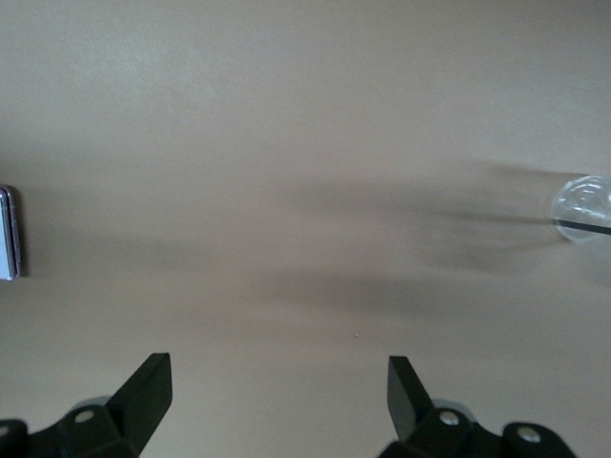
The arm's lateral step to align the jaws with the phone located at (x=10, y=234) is 25 cm to the left.
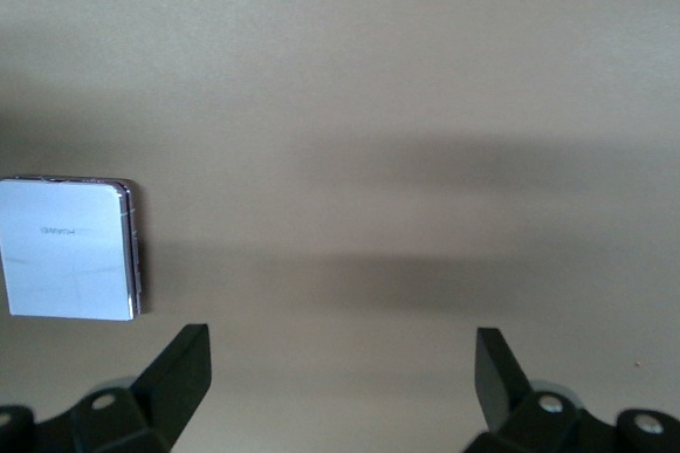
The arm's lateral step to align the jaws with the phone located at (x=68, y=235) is 17 cm to the left.
